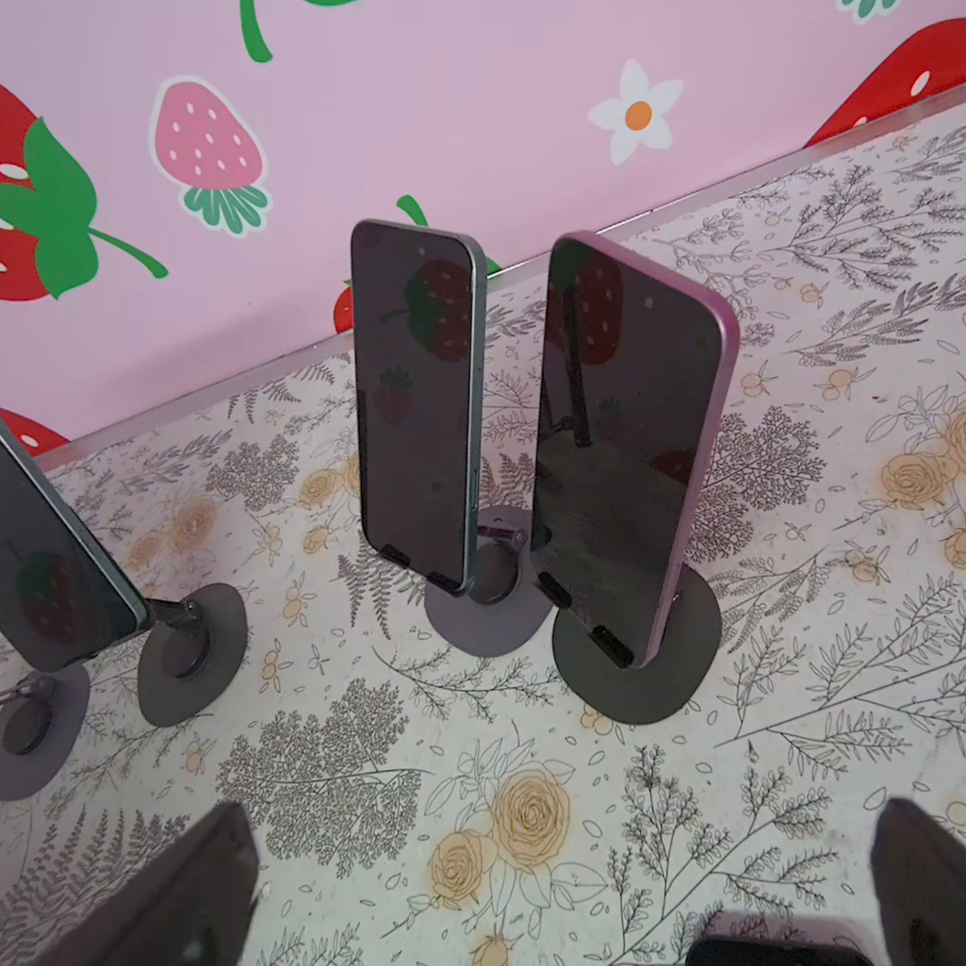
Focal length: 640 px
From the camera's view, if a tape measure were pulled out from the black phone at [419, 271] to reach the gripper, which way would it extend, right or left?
right
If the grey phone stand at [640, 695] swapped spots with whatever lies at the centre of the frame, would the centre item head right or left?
right
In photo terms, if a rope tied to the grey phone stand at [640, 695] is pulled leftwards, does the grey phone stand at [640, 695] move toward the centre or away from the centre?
toward the centre
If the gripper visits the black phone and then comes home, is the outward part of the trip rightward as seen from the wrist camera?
no
